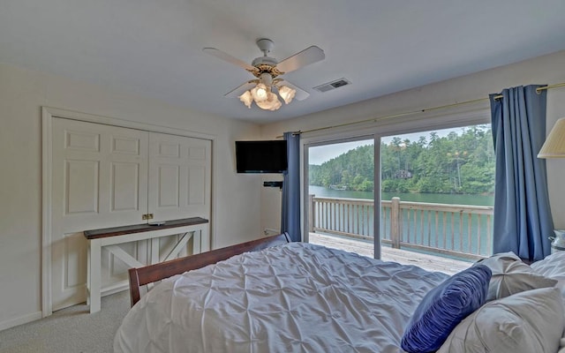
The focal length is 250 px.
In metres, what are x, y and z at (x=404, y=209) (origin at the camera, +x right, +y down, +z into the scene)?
(1.52, 0.41, 3.08)

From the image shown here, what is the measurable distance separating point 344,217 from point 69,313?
3.44 m

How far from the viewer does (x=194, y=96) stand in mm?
3068

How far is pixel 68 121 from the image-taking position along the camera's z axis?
8.62 ft

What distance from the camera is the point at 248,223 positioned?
438 cm

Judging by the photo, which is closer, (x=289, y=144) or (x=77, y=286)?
(x=77, y=286)

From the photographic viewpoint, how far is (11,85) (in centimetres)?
228

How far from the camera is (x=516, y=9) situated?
4.96ft

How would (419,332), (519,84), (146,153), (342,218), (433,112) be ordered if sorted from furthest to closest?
1. (342,218)
2. (146,153)
3. (433,112)
4. (519,84)
5. (419,332)

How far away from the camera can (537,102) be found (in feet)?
6.64

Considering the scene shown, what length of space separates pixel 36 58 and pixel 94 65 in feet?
1.40

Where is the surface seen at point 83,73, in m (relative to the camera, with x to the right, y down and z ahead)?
(-1.97, -1.02, 2.45)

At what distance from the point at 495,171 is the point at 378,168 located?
46.8 inches

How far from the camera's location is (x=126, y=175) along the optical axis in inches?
120

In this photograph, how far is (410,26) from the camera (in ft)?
5.54

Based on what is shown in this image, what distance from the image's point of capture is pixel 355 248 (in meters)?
3.56

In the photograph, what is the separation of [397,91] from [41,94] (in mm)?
3752

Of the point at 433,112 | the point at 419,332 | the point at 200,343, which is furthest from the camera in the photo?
the point at 433,112

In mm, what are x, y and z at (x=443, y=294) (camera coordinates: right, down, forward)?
(635, 465, 976)

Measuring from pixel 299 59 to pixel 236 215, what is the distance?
309 centimetres

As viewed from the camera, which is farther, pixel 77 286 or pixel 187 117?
pixel 187 117

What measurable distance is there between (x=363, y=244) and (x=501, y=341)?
2.84 meters

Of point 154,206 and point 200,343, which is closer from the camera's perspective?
point 200,343
